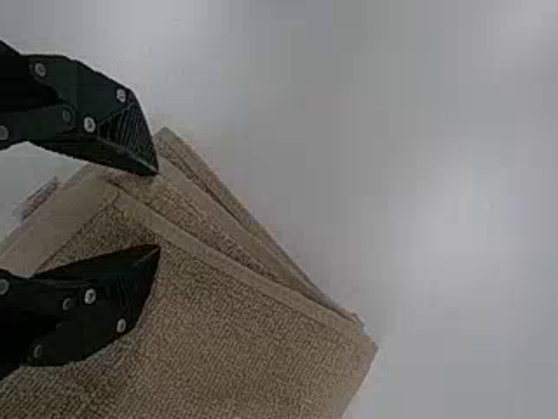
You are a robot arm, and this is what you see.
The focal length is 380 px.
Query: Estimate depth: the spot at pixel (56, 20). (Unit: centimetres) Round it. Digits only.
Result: 24
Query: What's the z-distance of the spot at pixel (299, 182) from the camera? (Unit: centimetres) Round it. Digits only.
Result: 27
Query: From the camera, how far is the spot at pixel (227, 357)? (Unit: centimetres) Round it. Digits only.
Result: 22
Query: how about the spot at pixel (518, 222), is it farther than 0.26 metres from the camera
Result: yes
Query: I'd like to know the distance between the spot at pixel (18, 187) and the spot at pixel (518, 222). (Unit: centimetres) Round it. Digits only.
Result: 38
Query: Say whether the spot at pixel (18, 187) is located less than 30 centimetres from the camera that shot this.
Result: yes
